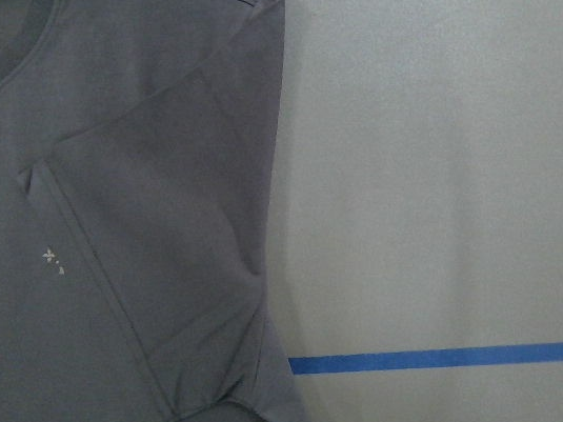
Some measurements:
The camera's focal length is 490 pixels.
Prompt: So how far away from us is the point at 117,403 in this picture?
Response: The point at 117,403 sits about 0.289 meters away.

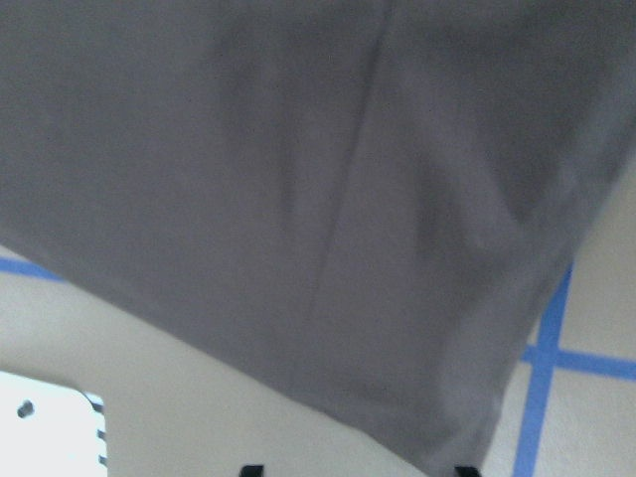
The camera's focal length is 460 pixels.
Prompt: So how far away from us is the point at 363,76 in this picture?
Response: The point at 363,76 sits about 0.227 meters away.

